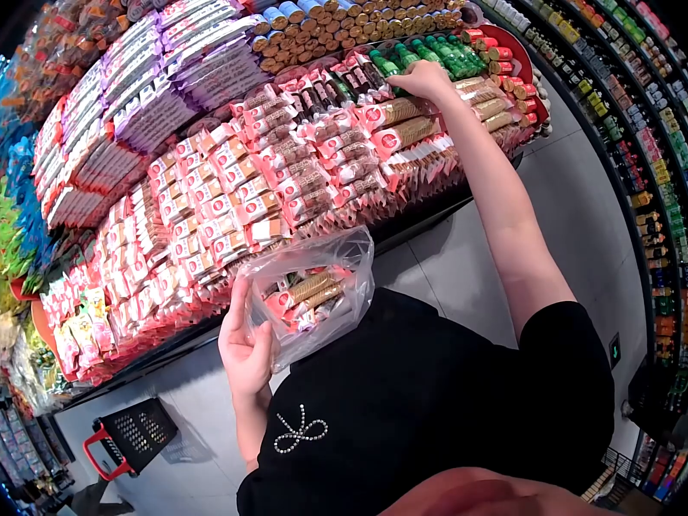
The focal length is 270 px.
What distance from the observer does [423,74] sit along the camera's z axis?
29.6 centimetres

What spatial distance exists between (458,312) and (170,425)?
83.78 inches

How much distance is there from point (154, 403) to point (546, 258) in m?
2.178

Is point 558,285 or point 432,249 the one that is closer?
point 558,285

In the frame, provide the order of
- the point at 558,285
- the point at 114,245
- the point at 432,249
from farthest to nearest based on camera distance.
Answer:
the point at 432,249 → the point at 114,245 → the point at 558,285

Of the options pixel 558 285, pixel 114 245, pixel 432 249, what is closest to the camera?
pixel 558 285

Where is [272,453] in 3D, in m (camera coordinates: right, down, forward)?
(-0.071, 0.192, 0.200)

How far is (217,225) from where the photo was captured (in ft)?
1.132

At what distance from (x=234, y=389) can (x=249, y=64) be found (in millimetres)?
439

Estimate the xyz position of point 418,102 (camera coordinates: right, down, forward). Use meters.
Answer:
(0.120, -0.252, 0.360)

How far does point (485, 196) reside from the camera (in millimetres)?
306

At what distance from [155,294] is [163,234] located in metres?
0.104

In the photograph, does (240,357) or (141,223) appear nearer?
(240,357)

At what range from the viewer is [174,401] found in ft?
4.472

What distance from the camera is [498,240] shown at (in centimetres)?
30.5

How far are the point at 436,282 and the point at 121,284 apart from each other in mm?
1386

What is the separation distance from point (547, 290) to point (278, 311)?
16.10 inches

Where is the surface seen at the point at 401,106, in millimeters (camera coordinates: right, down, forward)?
(90, -236, 356)

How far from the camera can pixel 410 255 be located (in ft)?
4.586

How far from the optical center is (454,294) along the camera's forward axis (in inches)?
53.75

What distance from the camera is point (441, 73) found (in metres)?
0.296

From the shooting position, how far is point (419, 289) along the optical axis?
1382 millimetres
